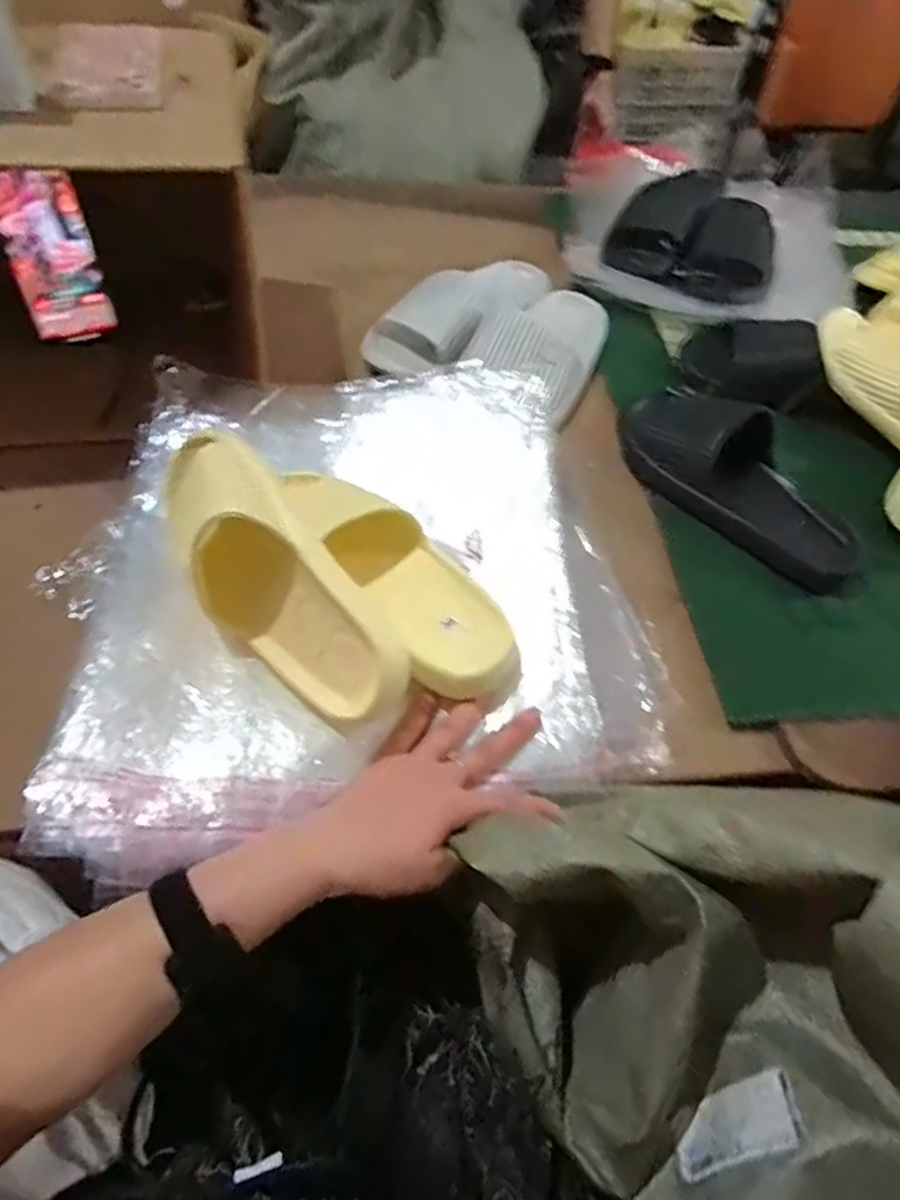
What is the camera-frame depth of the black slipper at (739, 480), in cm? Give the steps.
Opposite edges: (624, 409), (859, 565)
Real span across the line of sight ≈ 25.8 cm
Apparent span = √((859 - 624)² + (565 - 409)²) = 282 px
Focal length ≈ 700 px
Distance from the camera = focal length · real span / apparent span = 700 · 25.8 / 282 = 64.0 cm
